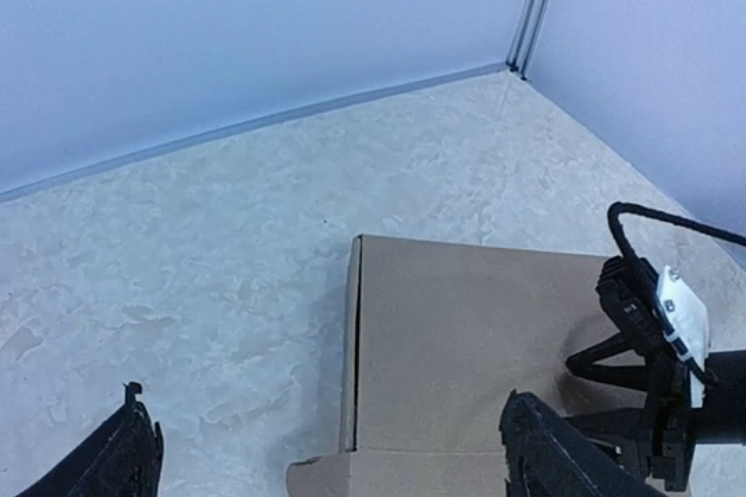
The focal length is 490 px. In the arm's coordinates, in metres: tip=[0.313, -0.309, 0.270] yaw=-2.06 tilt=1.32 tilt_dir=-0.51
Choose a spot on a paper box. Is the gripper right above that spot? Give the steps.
Paper box: at (475, 322)
Going straight down, the gripper lands: below the image
Gap right in the image ≈ 0.129 m
Gap up in the image ≈ 0.152 m
Image right, in the arm's axes = (cos(yaw), sin(yaw)) = (cos(-2.06), sin(-2.06)) = (-0.470, -0.883)
Image up, in the arm's axes = (-sin(yaw), cos(yaw)) = (0.883, -0.470)
Move = gap right × image right + gap up × image up = 0.129 × (-0.470, -0.883) + 0.152 × (0.883, -0.470) = (0.074, -0.185) m
New position = tip + move = (0.313, -0.309) + (0.074, -0.185) = (0.387, -0.494) m
Distance to move = √(0.074² + (-0.185)²) = 0.199 m
Lined up (within 0.02 m)? 0.199 ≥ 0.02, so no
